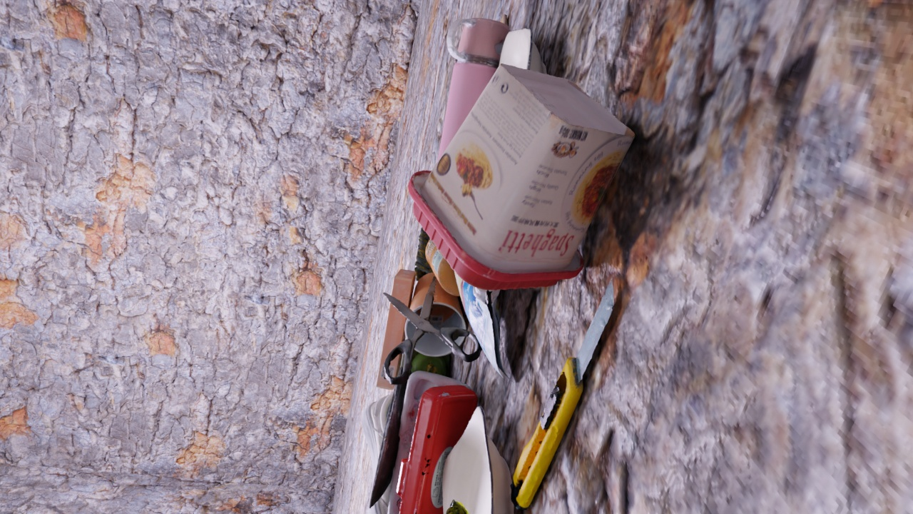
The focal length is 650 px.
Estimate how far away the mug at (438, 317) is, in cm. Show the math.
Endpoints: (431, 273), (431, 356)
Physical size ≈ 11.2 cm
Apparent size = 356 − 273 = 83 px
Depth = focal length × physical size / apparent size = 650 × 11.2 / 83 = 87.7 cm
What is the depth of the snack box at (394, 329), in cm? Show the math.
Endpoints: (406, 269), (383, 388)
Physical size ≈ 17.1 cm
Apparent size = √((406 − 383)² + (388 − 269)²) = 121 px
Depth = focal length × physical size / apparent size = 650 × 17.1 / 121 = 91.9 cm
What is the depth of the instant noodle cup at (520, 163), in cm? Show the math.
Endpoints: (596, 101), (457, 275)
Physical size ≈ 15.4 cm
Apparent size = √((596 − 457)² + (275 − 101)²) = 223 px
Depth = focal length × physical size / apparent size = 650 × 15.4 / 223 = 44.9 cm
